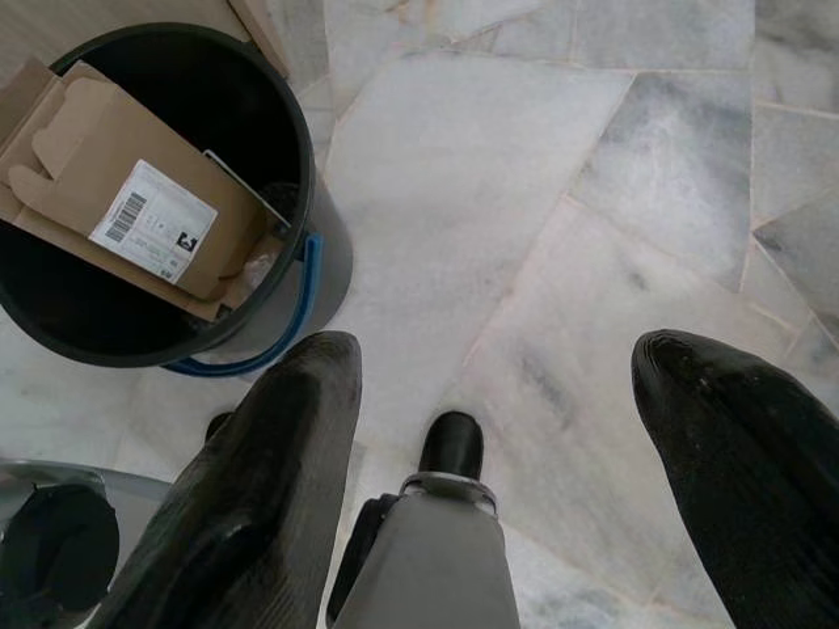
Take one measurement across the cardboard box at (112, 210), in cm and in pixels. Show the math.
Physical size: about 14.3 cm
Edges: (88, 261), (158, 120)
Size in pixels = sqrt((158 - 88)^2 + (261 - 120)^2) = 157 px
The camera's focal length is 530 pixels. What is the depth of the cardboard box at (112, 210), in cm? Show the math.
Depth = focal length * physical size / size in pixels = 530 * 14.3 / 157 = 48.3 cm
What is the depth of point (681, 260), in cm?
65.5
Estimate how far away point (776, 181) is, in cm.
65.7
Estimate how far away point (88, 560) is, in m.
0.325
